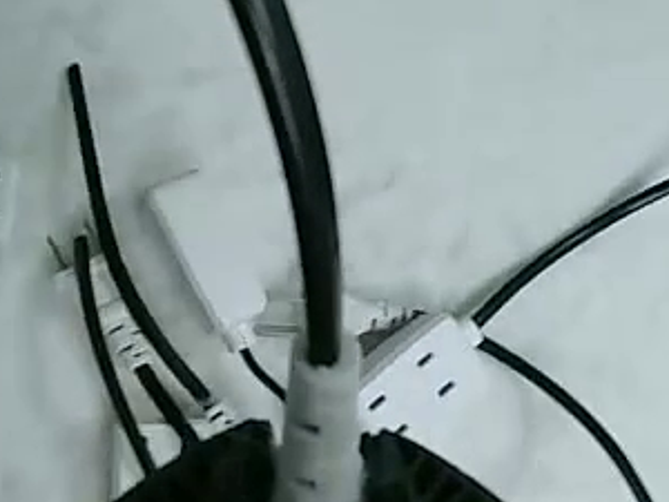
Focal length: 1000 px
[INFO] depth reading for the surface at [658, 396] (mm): 346
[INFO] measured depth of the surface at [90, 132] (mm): 330
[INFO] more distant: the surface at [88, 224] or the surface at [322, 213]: surface at [88, 224]
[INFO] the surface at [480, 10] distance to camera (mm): 372
